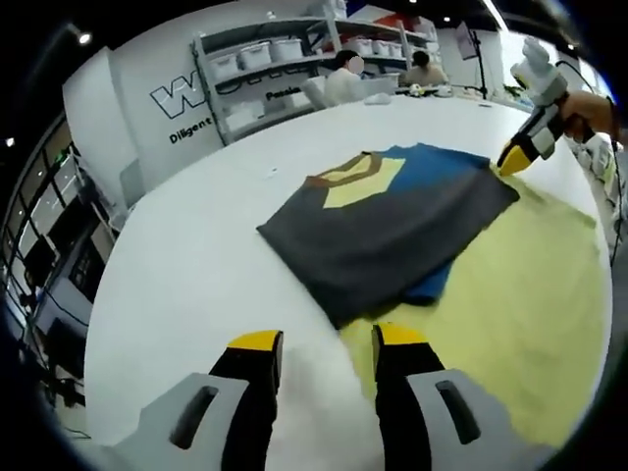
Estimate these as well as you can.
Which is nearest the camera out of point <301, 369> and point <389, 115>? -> Point <301, 369>.
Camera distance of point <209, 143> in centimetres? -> About 202.8 centimetres from the camera.
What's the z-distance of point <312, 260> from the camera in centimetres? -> Estimated at 18.2 centimetres.
